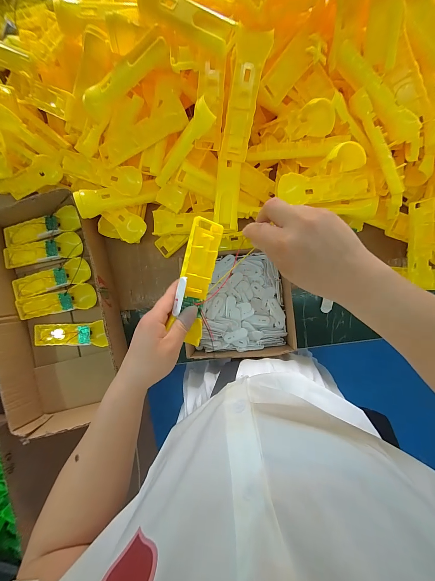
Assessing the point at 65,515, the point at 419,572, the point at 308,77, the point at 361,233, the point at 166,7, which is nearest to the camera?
the point at 419,572

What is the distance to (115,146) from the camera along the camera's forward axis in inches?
17.07

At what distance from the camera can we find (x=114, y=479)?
27.8 centimetres

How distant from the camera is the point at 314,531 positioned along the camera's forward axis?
0.168 meters

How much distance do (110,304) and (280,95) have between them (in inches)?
18.21

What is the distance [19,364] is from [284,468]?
548 millimetres

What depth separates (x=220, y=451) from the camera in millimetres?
221

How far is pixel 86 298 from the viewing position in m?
0.539

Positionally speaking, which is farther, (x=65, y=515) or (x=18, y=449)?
(x=18, y=449)

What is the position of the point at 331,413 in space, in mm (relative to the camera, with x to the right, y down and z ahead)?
(130, 140, 289)

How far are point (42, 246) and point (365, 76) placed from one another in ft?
2.063

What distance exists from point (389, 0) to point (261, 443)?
57.6 centimetres

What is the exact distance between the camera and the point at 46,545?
25.2 centimetres

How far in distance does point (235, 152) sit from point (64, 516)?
1.718 feet

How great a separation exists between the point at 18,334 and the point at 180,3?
24.87 inches

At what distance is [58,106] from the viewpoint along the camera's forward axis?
0.442 metres

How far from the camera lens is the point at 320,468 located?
0.667ft

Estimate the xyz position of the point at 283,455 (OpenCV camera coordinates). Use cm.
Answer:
(5.7, 14.0, 21.6)

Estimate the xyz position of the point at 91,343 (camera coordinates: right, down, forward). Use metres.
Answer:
(-0.255, 0.106, 0.513)

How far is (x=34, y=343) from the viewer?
52.7cm

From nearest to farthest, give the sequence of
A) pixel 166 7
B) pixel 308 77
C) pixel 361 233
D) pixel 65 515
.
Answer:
pixel 65 515 → pixel 166 7 → pixel 308 77 → pixel 361 233

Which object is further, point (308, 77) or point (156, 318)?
point (308, 77)
